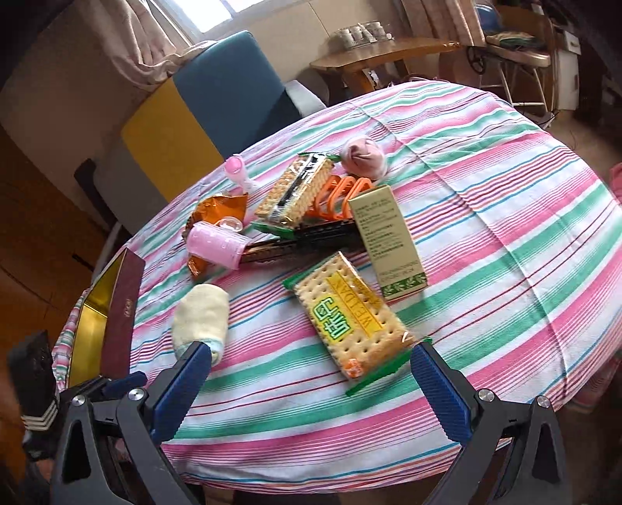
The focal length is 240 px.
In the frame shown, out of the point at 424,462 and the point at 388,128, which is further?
the point at 388,128

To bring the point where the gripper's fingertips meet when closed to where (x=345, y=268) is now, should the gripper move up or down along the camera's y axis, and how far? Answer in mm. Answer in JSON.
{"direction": "up", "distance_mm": 40}

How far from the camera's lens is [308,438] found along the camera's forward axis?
0.136 meters

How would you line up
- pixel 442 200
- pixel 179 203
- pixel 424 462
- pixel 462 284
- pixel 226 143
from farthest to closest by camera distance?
pixel 226 143, pixel 179 203, pixel 442 200, pixel 462 284, pixel 424 462

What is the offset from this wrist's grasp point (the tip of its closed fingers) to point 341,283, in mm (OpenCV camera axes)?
(21, -29, 40)

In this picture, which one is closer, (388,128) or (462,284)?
(462,284)

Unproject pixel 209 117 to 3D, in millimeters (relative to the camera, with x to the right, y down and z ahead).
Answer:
(-418, -647, 774)

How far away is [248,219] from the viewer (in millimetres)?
307

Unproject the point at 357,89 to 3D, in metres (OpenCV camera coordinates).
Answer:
(0.160, -0.628, 0.625)

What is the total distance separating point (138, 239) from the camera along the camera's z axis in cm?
49.1

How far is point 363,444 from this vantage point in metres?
0.121

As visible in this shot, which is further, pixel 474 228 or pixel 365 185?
pixel 365 185

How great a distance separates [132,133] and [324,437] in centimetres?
130.3

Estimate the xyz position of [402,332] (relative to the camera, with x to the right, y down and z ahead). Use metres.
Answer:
(0.055, 0.036, 0.133)

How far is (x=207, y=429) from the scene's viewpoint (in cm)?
16.5

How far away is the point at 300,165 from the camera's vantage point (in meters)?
0.235

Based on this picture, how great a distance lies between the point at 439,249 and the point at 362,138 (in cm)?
14.8

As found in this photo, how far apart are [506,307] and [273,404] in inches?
7.10

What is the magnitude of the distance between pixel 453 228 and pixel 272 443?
0.718ft

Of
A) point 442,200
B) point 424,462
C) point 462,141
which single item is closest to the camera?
point 424,462

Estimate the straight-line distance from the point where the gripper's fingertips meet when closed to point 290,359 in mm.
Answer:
55

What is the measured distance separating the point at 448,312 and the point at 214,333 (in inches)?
7.23

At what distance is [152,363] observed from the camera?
0.806 ft

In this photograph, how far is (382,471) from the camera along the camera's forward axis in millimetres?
109

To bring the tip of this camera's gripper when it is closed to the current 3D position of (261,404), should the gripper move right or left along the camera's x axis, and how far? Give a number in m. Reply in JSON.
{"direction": "left", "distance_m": 0.039}

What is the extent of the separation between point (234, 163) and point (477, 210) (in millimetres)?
301

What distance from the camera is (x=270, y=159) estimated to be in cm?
37.1
